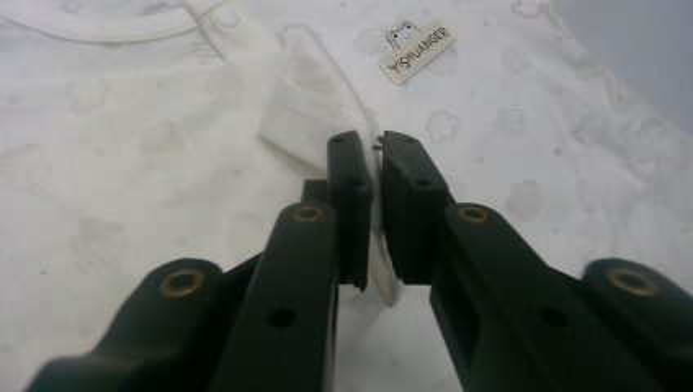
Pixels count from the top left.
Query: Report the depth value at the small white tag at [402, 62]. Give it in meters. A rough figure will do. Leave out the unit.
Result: 0.15
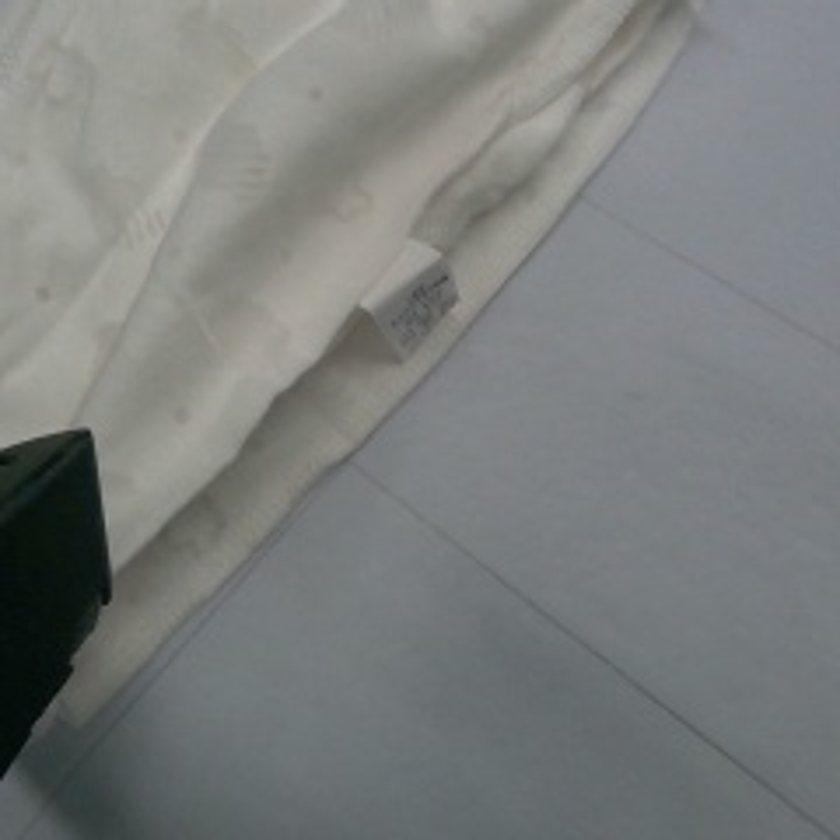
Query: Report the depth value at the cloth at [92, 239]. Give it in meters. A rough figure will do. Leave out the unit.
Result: 0.15
